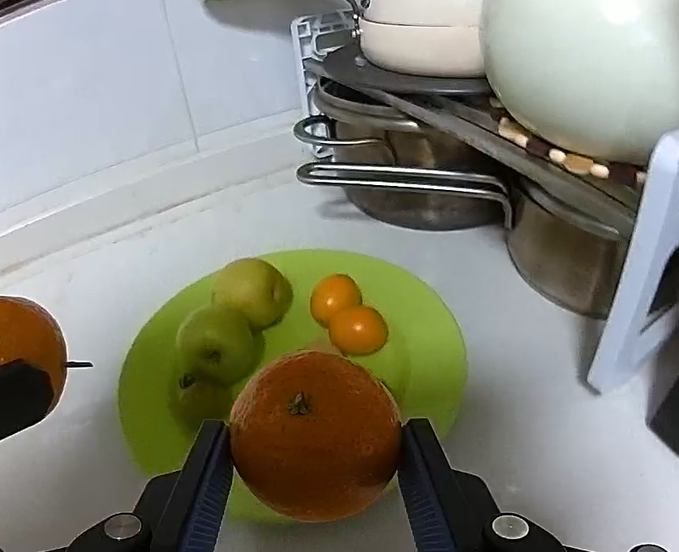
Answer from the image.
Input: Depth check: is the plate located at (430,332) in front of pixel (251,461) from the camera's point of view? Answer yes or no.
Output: no
